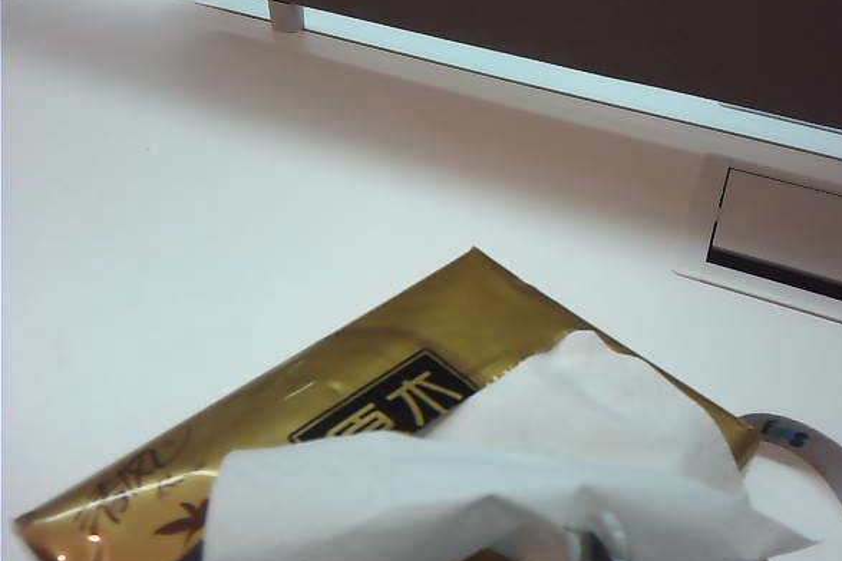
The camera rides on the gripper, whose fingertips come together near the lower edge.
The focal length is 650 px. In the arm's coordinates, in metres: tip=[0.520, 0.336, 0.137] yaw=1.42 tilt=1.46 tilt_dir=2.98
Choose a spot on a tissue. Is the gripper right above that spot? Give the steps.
Tissue: at (474, 500)
Going straight down, the gripper lands at: (406, 555)
Offset right in the image: about 0.011 m
Offset up in the image: about 0.011 m
Image right, in the arm's axes = (cos(yaw), sin(yaw)) = (cos(1.42), sin(1.42)) = (0.150, 0.989)
Image up, in the arm's axes = (-sin(yaw), cos(yaw)) = (-0.989, 0.150)
Move = offset right * image right + offset up * image up = 0.011 * (0.150, 0.989) + 0.011 * (-0.989, 0.150) = (-0.009, 0.013) m
Target = tip + move = (0.520, 0.336) + (-0.009, 0.013) = (0.511, 0.349) m
Length of the move = sqrt((-0.009)^2 + 0.013^2) = 0.016 m
Lined up (within 0.02 m)? 0.016 < 0.02, so yes
